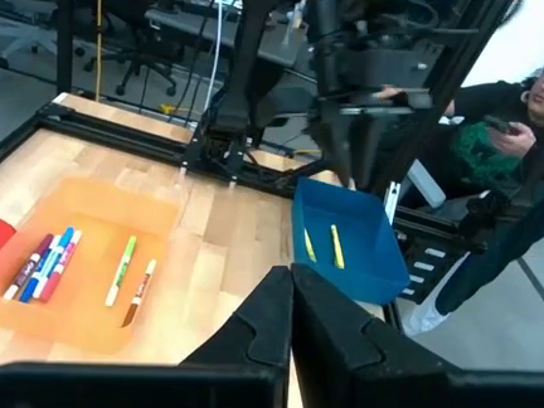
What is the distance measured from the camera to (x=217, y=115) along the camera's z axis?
2.531 feet

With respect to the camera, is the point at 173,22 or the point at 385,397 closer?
the point at 385,397

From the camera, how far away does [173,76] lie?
11.371 feet

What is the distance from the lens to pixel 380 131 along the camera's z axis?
0.43 meters

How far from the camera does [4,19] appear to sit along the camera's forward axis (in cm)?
329.0

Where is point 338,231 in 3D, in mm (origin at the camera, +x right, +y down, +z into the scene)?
(133, 56, 843)

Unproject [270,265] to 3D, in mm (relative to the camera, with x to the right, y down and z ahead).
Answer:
(-5, 105, 700)

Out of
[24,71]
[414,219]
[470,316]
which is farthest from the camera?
[24,71]

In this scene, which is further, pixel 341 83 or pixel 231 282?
pixel 231 282

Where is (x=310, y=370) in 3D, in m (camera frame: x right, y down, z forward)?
(0.007, 0.031, 0.076)

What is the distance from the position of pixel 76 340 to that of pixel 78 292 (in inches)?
3.22

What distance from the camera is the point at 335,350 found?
63 millimetres

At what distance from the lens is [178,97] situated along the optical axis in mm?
3241

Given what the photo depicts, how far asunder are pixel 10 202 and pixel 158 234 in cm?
23.9

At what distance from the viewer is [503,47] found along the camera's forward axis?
2.54 m

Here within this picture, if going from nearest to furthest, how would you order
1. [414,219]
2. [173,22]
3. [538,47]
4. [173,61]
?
[414,219], [173,22], [538,47], [173,61]

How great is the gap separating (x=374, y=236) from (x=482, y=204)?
263 mm

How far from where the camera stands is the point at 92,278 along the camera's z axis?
55.1 cm

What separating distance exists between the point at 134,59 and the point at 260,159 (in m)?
2.76

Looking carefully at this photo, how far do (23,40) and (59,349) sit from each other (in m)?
3.40

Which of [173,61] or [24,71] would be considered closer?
[24,71]

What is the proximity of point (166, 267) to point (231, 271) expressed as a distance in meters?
0.10

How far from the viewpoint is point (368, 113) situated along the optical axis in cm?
41.5
